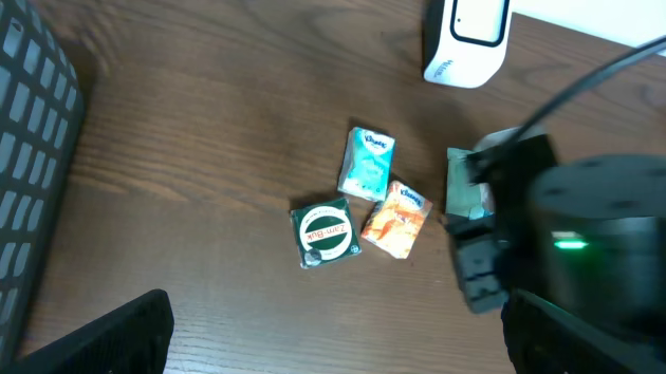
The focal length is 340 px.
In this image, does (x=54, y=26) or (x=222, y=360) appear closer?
(x=222, y=360)

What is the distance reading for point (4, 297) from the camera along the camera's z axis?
0.27 meters

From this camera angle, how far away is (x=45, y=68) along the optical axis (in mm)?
269

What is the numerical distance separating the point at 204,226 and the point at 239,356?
13.7 centimetres

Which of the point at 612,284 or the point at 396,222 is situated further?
the point at 396,222

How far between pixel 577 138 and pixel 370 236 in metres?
0.36

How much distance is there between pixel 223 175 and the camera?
37.5 cm

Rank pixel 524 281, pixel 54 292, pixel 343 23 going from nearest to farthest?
pixel 524 281
pixel 54 292
pixel 343 23

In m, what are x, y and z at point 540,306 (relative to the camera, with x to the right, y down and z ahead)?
(0.048, 0.028, 0.078)

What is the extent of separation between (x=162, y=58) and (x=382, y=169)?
27.6cm

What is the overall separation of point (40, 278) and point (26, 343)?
57 millimetres

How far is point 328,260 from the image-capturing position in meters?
0.36

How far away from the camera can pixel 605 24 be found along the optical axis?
0.52 metres

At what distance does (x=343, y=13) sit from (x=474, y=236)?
33.8 cm

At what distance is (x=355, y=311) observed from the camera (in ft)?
1.24

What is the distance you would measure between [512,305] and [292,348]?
315 millimetres

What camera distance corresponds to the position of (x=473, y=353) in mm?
396

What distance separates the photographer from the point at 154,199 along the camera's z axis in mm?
355

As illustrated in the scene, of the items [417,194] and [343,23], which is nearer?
[417,194]

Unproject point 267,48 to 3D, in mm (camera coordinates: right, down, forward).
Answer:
(-79, -168, 415)

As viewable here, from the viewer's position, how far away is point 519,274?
0.750ft

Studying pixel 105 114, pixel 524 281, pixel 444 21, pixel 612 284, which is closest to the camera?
pixel 612 284

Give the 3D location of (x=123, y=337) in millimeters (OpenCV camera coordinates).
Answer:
(-49, 35, 79)
